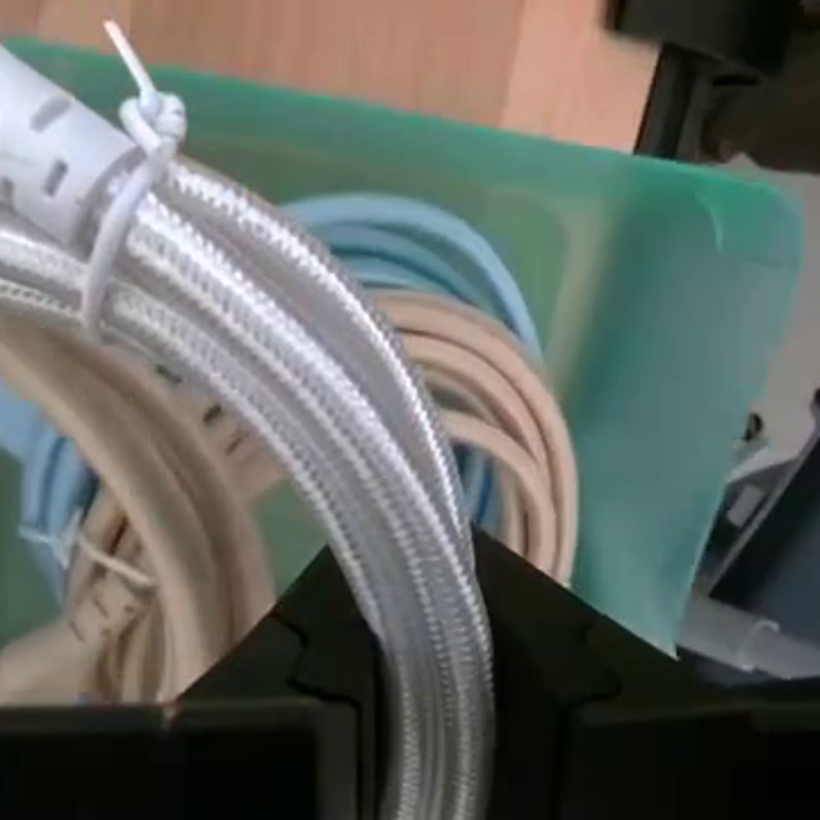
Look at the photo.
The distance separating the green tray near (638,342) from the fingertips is 12 cm.
